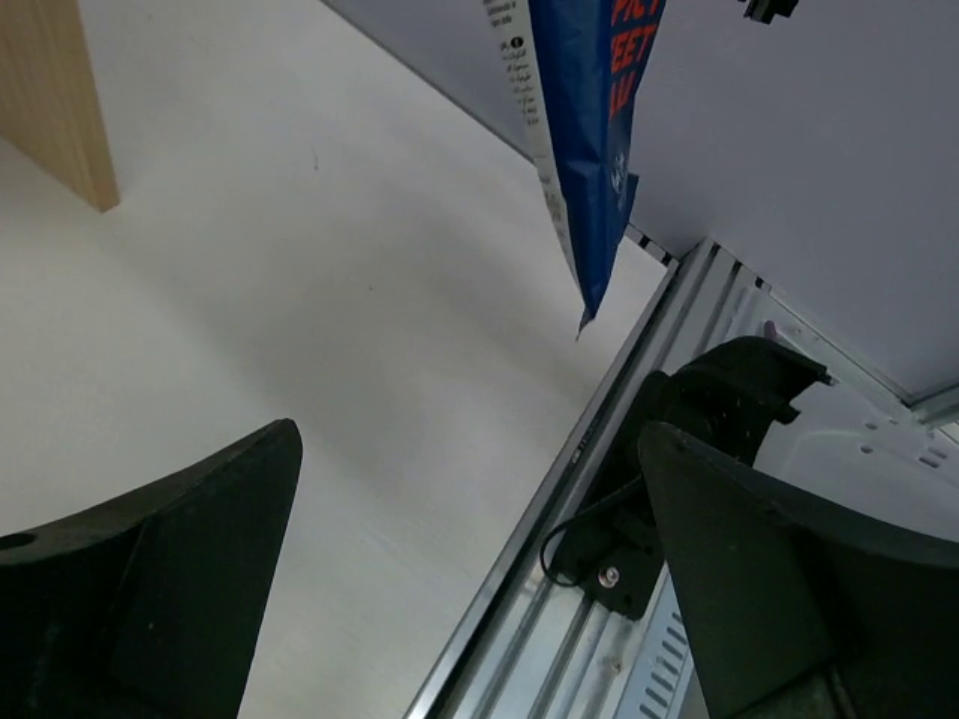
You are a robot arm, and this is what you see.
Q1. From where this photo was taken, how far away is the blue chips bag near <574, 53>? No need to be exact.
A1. 15cm

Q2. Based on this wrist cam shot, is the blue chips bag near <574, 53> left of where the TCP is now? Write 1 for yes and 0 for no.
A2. 0

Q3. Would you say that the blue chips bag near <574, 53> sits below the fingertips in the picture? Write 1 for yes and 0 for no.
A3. 0

